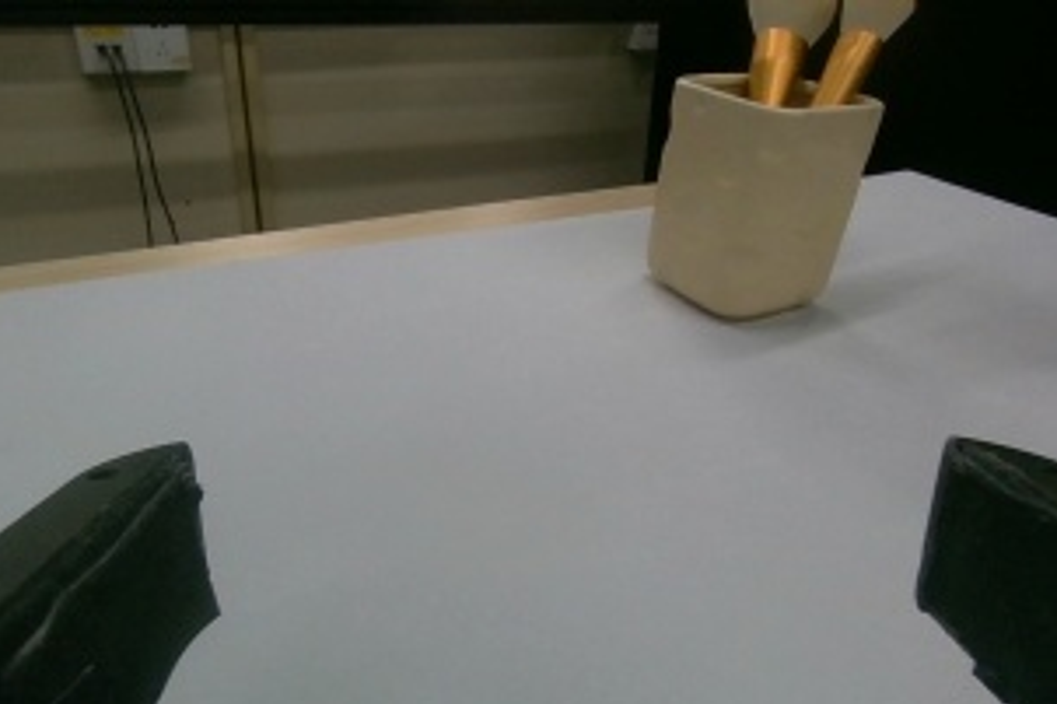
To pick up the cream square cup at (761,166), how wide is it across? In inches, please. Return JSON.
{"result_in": 3.8}
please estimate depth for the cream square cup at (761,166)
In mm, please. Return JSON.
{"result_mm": 352}
